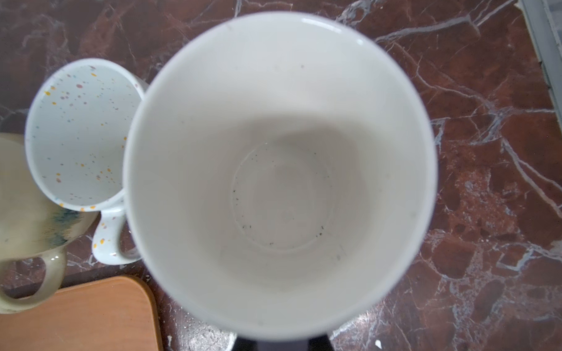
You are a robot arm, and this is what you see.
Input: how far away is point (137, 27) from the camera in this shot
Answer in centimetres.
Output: 24.9 cm
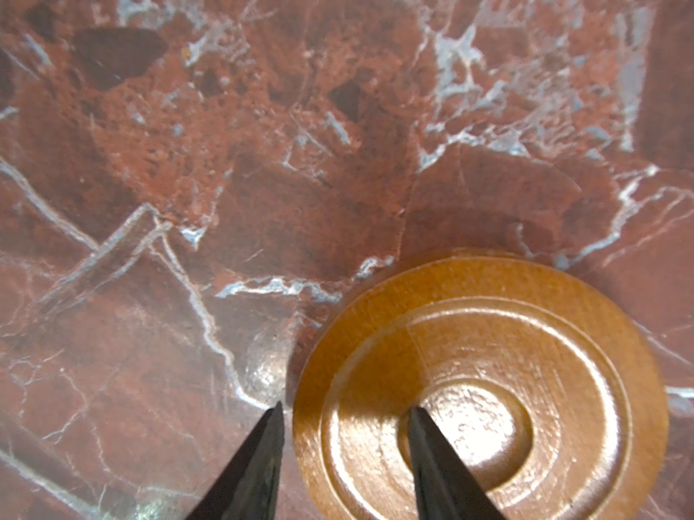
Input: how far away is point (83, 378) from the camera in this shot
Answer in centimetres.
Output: 10.9 cm
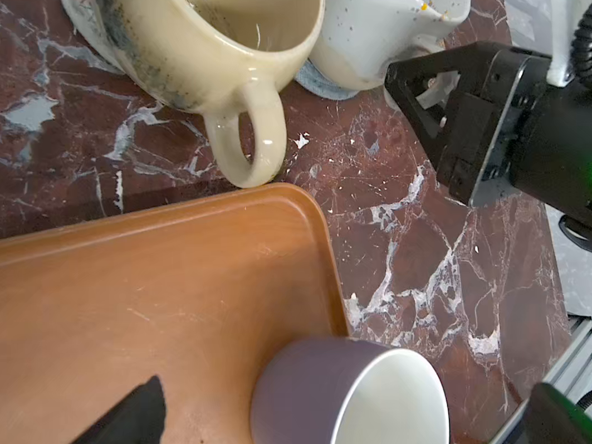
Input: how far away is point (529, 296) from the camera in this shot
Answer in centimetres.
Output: 45.5 cm
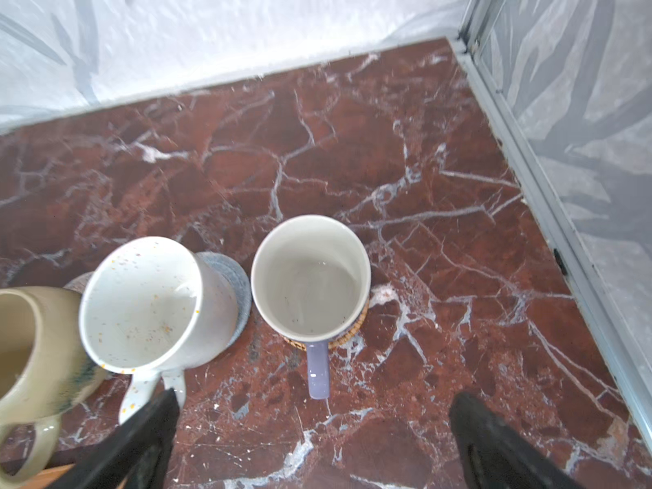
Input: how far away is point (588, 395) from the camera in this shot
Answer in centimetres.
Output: 24.8 cm
